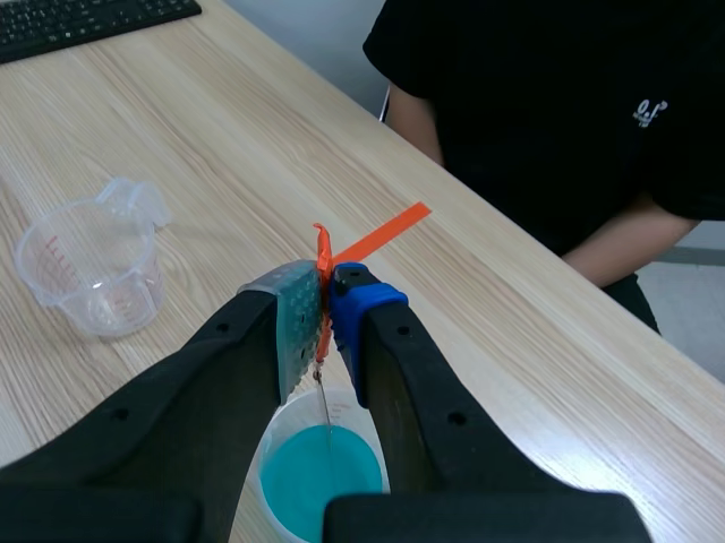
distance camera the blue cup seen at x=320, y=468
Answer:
31.0 centimeters.
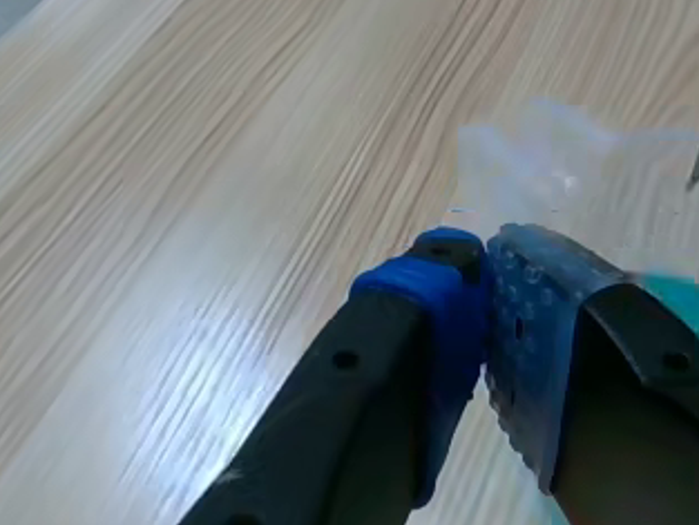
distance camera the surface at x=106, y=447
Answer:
29.6 centimeters.
